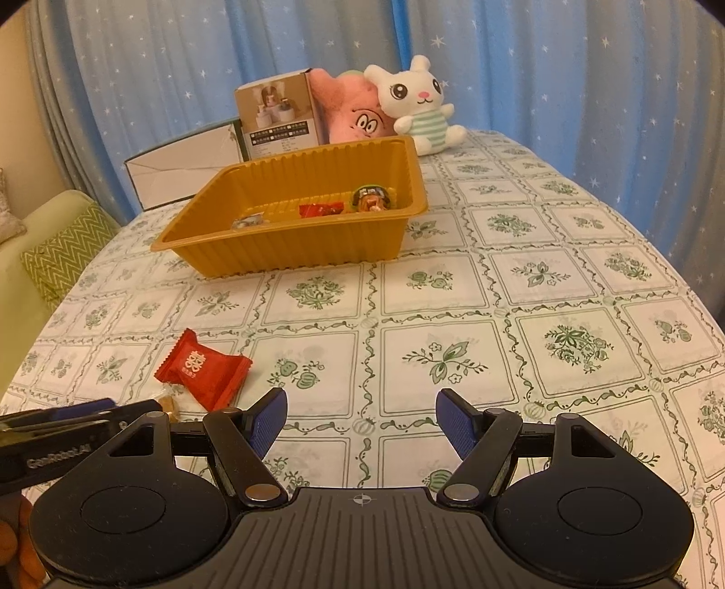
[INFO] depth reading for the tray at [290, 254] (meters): 0.312
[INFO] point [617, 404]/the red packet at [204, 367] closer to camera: point [617, 404]
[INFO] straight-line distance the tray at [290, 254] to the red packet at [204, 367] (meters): 0.139
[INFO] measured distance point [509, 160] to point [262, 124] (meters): 0.432
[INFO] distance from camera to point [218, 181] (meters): 0.409
